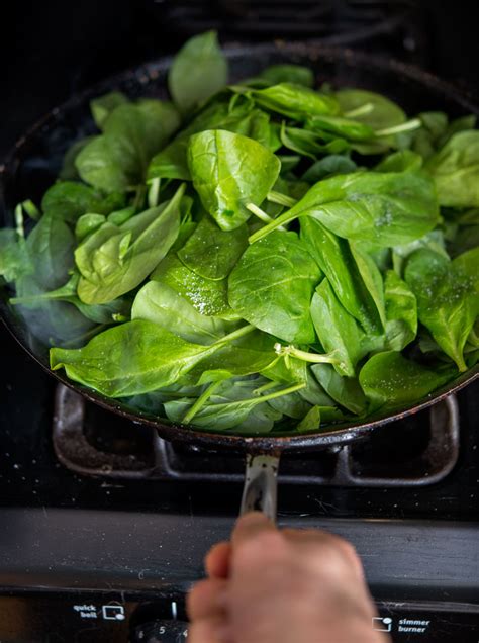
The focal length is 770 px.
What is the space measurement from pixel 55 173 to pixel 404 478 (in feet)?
1.40

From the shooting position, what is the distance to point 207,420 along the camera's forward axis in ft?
1.76

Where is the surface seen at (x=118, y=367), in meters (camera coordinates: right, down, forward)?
(-0.09, 0.03, 0.54)

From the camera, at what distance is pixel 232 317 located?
0.54 meters

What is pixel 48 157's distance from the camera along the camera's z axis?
2.37 ft

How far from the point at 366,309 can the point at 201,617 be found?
0.33m

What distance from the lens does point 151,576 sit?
1.72ft

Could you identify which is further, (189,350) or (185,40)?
(185,40)

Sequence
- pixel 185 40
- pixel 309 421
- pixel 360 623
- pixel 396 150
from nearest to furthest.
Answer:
pixel 360 623 < pixel 309 421 < pixel 396 150 < pixel 185 40

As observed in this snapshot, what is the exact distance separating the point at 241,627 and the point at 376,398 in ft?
0.95

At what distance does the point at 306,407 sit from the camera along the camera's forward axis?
566mm

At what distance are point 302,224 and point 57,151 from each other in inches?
11.2

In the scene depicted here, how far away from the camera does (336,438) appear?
0.51 meters

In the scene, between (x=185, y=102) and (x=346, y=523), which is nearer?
(x=346, y=523)

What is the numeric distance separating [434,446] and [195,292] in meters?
0.23

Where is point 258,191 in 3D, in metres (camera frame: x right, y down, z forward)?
(0.01, -0.10, 0.57)

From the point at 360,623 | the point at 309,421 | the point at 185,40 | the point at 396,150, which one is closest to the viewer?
the point at 360,623

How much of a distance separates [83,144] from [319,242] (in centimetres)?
28

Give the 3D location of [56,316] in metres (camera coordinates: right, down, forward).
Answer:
(-0.15, 0.00, 0.62)

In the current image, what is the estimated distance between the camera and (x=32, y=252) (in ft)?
2.10

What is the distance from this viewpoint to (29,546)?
0.54 m

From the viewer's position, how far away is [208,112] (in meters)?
0.67
